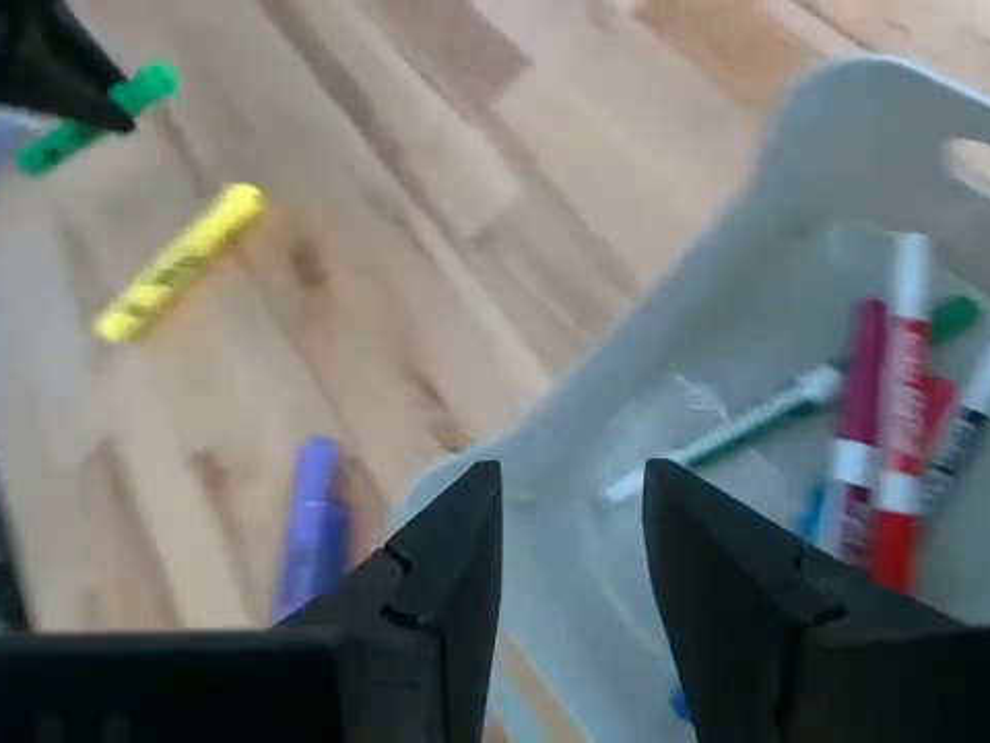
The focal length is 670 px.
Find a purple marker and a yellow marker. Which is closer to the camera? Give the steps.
Purple marker: at (312, 568), depth ≈ 29.1 cm
Yellow marker: at (166, 277), depth ≈ 37.2 cm
Depths: 29.1 < 37.2
Answer: purple marker
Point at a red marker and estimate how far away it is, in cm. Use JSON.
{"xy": [900, 498], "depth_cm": 19.8}
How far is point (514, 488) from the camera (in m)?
0.241
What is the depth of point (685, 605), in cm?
8.4
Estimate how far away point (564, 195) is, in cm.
29.5
